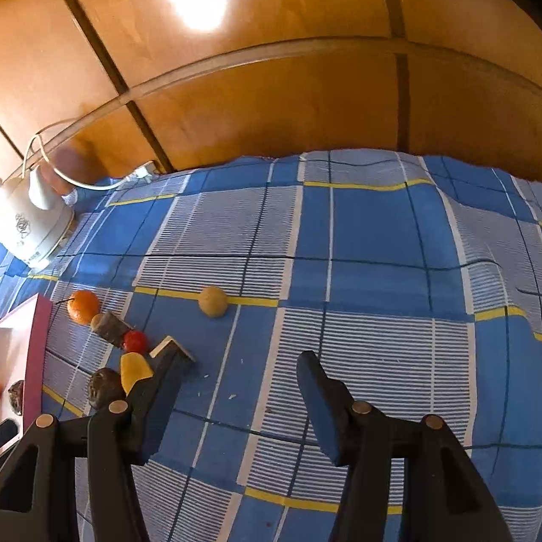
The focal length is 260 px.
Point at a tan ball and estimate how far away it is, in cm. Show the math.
Pixel: (212, 300)
Edge pixels: (213, 286), (213, 317)
Apparent span = 317 − 286 = 31 px
Real span ≈ 2.8 cm
Depth = focal length × real span / apparent span = 260 × 2.8 / 31 = 23.5 cm
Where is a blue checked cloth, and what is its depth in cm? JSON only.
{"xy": [432, 281], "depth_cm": 18.6}
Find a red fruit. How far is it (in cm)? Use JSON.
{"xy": [134, 338], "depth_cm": 22.7}
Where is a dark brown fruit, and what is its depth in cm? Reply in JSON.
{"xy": [106, 389], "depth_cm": 20.3}
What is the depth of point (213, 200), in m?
0.325
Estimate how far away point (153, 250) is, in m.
0.313
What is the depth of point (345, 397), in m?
0.080
